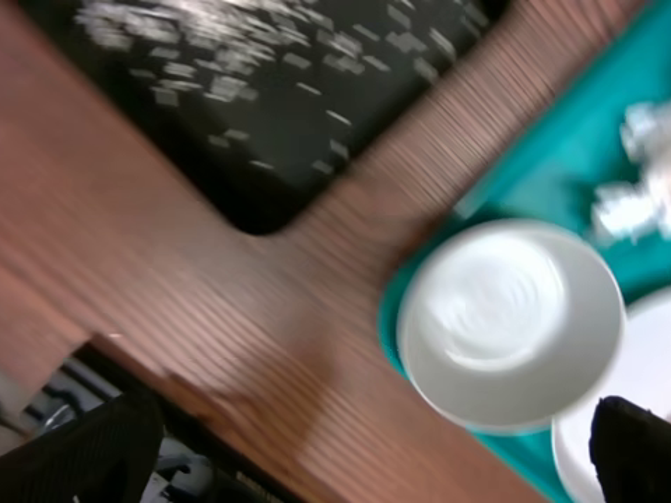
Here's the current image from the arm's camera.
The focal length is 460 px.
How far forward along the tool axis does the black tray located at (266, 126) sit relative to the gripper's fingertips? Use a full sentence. In the gripper's forward direction, the gap from the tips to the black tray located at (266, 126) measures 7.5 in.
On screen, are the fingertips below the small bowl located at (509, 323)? Yes.
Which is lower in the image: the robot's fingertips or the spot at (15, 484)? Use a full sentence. In the image, the spot at (15, 484) appears lower than the robot's fingertips.
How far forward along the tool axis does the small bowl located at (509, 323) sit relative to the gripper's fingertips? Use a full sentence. In the gripper's forward direction, the gap from the tips to the small bowl located at (509, 323) measures 6.4 in.
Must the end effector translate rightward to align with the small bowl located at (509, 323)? Yes
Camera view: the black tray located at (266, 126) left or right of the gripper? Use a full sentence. From the hand's current position, the black tray located at (266, 126) is to the left.
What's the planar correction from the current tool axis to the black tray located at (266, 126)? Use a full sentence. The in-plane displacement from the gripper axis to the black tray located at (266, 126) amounts to 2.5 in left and 0.9 in up.
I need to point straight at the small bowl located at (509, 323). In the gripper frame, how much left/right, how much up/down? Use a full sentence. In the end effector's frame, pointing the fingers straight at the small bowl located at (509, 323) calls for a shift of 3.2 in right and 3.6 in down.
